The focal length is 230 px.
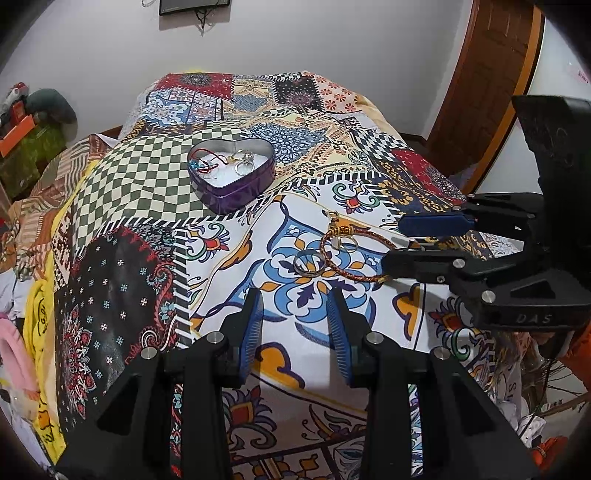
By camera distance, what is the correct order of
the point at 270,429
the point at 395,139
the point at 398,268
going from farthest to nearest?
1. the point at 395,139
2. the point at 398,268
3. the point at 270,429

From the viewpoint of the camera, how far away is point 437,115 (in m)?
1.621

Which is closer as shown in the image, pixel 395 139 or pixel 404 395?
pixel 404 395

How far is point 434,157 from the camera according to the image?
1.745m

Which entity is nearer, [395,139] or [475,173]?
[395,139]

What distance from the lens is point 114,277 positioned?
14.2 cm

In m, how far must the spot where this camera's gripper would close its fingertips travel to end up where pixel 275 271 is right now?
0.025

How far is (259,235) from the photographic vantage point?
6.84 inches

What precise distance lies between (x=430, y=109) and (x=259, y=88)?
1.938m

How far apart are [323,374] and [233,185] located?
0.555 feet

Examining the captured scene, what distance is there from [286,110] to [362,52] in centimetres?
139.0

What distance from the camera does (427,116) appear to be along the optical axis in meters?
1.741

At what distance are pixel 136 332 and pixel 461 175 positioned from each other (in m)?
1.852

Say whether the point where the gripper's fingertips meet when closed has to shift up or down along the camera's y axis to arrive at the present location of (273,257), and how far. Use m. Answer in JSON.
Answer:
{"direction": "up", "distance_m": 0.022}

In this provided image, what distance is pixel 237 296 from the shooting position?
0.439 ft

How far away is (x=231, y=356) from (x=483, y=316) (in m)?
0.107

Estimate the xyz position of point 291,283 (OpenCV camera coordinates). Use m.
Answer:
(-0.003, 0.028, 0.141)

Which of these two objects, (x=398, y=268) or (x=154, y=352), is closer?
(x=154, y=352)

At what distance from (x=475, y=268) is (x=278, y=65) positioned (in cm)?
154.3

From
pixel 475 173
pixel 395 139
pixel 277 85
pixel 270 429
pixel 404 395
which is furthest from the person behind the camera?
pixel 475 173

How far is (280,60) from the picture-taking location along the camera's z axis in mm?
1108

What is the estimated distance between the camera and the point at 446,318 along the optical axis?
11.8cm

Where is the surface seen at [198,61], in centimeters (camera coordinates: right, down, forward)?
(-58.1, -104.7, 94.7)

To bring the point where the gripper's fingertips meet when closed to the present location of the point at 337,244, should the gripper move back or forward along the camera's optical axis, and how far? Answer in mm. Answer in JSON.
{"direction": "forward", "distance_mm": 40}

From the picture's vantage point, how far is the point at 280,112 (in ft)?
1.300

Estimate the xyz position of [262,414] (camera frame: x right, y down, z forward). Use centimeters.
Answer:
(-1.8, 9.3, 9.3)

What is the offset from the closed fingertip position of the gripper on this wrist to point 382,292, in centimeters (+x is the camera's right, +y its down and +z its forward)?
(5.6, 0.0, 0.6)
